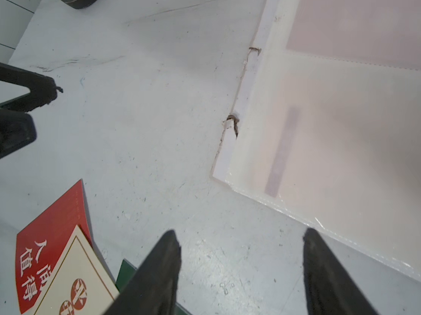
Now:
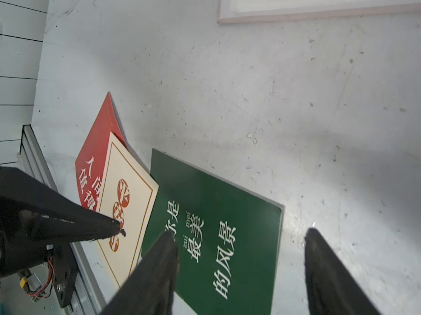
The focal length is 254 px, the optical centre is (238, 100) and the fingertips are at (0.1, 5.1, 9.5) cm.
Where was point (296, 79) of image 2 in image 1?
[266, 255]
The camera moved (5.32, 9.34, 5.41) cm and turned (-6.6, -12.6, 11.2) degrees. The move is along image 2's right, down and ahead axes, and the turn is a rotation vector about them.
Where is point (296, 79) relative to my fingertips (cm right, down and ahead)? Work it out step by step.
Same point in image 1: (266, 255)
Lens distortion: small, but non-square pixels can throw off triangulation
Depth by eye ≈ 14.8 cm
Right of the camera = (x - centre x) * depth / focal length = (296 - 238) * 14.8 / 254 = 3.4 cm
Down from the camera = (y - centre y) * depth / focal length = (79 - 100) * 14.8 / 254 = -1.2 cm
From the fingertips = (right, down, depth) - fingertips = (3.4, -1.2, 14.8) - (0.1, 5.1, 9.5) = (3.3, -6.3, 5.3) cm
Would the fingertips close on that exact spot? no
